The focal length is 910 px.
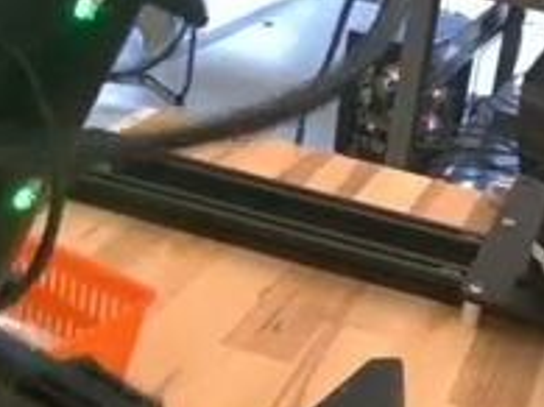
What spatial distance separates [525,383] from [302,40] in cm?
348.8

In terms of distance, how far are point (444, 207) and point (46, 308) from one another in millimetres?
333

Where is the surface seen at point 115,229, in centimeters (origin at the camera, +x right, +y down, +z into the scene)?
(-10.2, 1.9, 64.2)

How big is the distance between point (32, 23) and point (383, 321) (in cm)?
34.1

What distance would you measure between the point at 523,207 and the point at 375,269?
123 millimetres

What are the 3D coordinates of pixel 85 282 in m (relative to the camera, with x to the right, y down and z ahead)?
(-0.090, 0.040, 0.474)

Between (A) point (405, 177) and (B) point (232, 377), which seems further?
(A) point (405, 177)

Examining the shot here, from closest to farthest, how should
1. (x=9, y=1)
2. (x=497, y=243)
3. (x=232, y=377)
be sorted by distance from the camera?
(x=9, y=1) → (x=232, y=377) → (x=497, y=243)

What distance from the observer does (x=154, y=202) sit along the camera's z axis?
2.147 ft

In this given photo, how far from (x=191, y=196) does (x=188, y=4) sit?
373 mm

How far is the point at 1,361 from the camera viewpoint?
0.277 meters

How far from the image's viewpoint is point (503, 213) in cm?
63.2

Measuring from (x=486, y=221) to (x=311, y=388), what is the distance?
250 millimetres

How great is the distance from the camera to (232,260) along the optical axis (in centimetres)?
61.1

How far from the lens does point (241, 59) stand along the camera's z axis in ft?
11.761

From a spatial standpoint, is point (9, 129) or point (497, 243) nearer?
point (9, 129)

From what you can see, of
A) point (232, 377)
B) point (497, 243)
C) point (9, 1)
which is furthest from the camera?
point (497, 243)

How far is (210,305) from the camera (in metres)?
0.562

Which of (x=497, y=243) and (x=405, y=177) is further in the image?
(x=405, y=177)

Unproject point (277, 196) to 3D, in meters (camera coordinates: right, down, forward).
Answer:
(0.007, -0.005, 0.666)

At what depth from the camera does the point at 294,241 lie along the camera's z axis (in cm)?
61.7

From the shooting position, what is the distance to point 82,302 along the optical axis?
47.3cm

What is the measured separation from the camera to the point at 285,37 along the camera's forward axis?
3924mm
